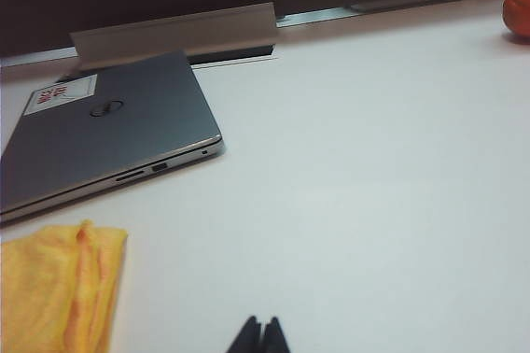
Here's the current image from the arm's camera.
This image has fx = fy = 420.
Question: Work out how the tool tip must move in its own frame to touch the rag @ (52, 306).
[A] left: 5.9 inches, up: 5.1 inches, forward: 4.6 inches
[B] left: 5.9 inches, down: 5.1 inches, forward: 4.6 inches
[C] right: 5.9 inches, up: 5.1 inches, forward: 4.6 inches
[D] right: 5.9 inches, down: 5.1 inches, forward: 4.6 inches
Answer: B

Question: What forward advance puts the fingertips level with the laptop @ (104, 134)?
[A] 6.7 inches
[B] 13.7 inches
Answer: B

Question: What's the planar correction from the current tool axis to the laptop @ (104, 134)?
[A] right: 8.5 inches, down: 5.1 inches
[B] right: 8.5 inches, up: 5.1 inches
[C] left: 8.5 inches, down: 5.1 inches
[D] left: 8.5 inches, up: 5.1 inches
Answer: C

